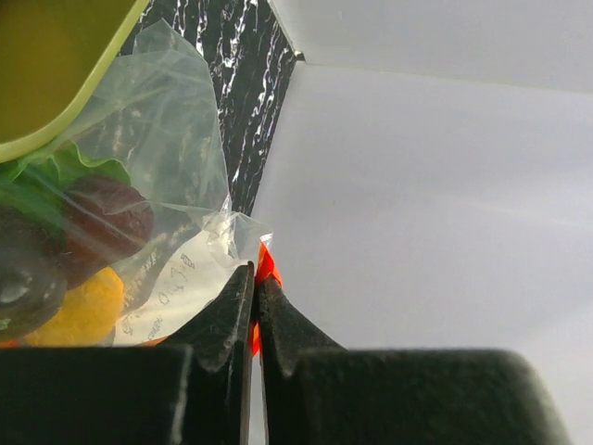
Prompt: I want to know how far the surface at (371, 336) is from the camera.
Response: About 0.770 metres from the camera.

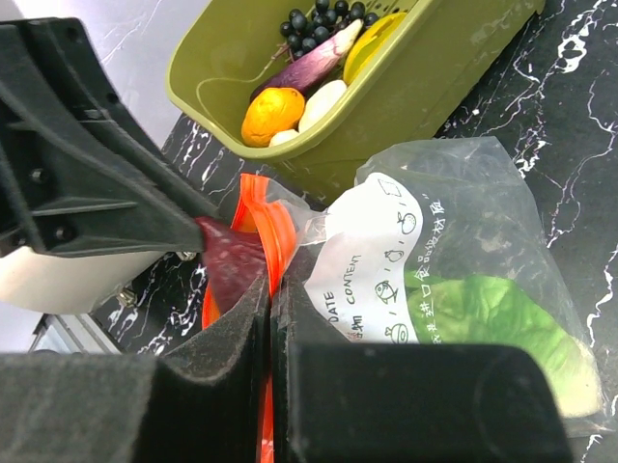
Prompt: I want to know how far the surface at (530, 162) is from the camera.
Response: About 0.389 metres from the camera.

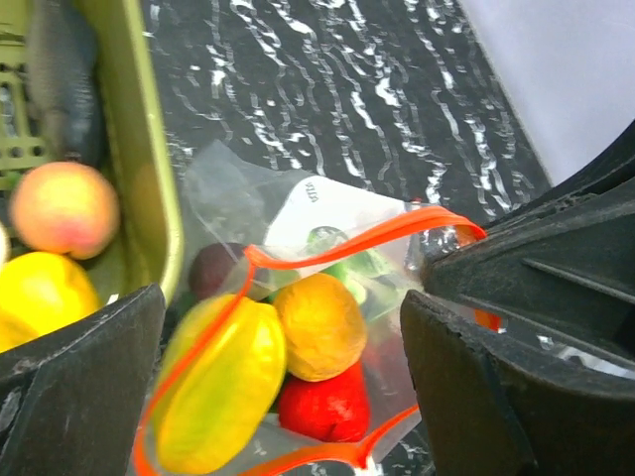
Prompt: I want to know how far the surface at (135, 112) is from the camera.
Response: About 0.267 metres from the camera.

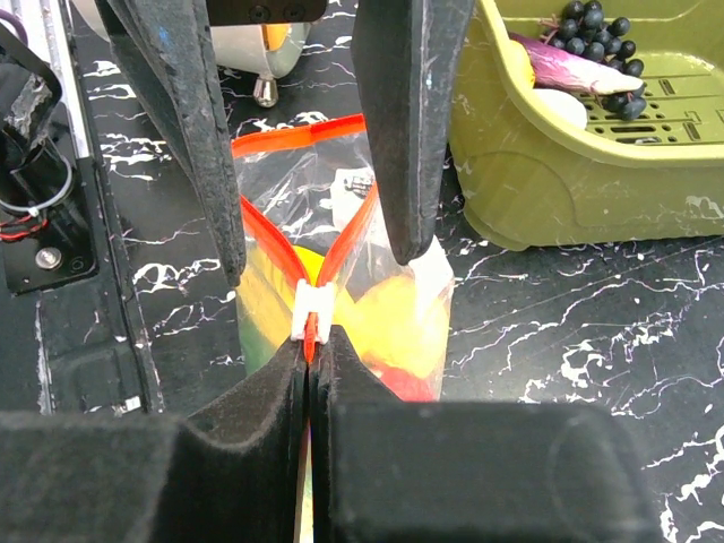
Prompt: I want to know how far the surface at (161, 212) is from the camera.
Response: About 0.433 metres from the camera.

